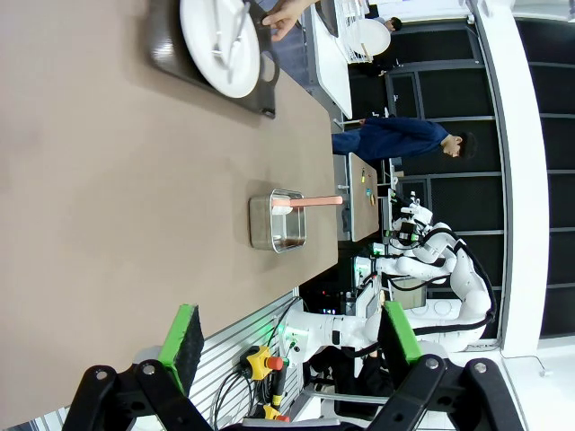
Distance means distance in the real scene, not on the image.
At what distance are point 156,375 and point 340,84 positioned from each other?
161.8 centimetres

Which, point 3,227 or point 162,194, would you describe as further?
point 162,194

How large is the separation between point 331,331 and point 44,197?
0.966m

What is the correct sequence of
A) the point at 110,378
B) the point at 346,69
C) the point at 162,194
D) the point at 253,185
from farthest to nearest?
the point at 346,69 → the point at 253,185 → the point at 162,194 → the point at 110,378

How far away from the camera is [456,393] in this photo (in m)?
0.086

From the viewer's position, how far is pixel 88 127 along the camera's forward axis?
1.038 ft

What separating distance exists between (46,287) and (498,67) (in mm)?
4844

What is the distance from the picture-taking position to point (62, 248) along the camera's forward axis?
28.5 centimetres

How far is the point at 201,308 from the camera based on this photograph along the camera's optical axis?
49.6 centimetres

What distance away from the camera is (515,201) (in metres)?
3.441

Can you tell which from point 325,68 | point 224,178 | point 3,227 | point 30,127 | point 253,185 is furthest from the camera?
point 325,68

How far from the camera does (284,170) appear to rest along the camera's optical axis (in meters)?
0.817

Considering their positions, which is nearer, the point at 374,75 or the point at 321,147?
the point at 321,147

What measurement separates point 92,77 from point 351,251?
1.991 meters

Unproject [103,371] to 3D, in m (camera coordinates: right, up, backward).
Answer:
(-0.063, -0.052, -0.091)

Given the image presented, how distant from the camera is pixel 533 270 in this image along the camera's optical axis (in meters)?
3.368

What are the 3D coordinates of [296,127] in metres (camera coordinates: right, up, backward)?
(0.030, 0.268, -0.908)

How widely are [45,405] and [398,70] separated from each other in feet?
16.606

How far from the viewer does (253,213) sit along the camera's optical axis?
63.6 cm

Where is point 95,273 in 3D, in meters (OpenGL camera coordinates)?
(-0.217, -0.060, -0.324)

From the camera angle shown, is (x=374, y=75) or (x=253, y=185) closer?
(x=253, y=185)

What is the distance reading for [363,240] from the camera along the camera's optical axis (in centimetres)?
260.0

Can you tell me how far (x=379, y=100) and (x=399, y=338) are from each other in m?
4.946
